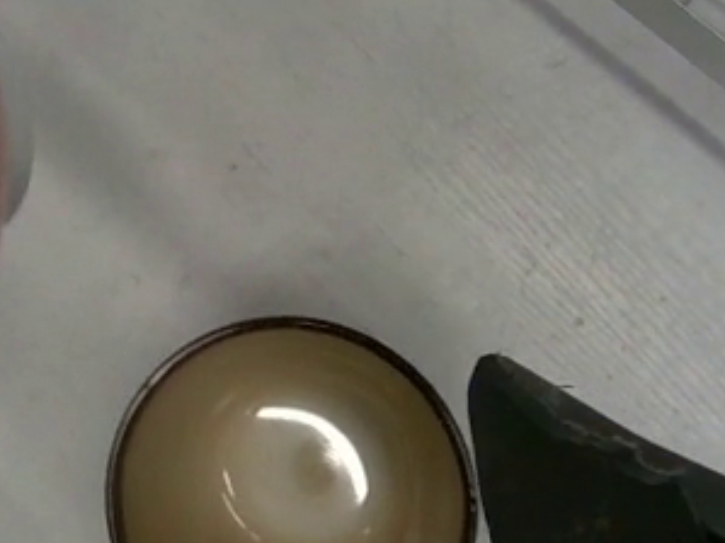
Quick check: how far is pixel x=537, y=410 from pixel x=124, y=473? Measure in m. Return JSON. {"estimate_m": 0.200}
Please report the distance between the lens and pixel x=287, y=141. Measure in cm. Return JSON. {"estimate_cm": 34.3}
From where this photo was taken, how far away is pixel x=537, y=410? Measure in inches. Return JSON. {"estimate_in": 4.8}
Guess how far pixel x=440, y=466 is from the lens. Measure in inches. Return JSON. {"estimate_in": 11.5}
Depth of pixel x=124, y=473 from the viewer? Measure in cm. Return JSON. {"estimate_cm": 29.1}
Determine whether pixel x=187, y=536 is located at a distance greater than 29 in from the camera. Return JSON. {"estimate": false}
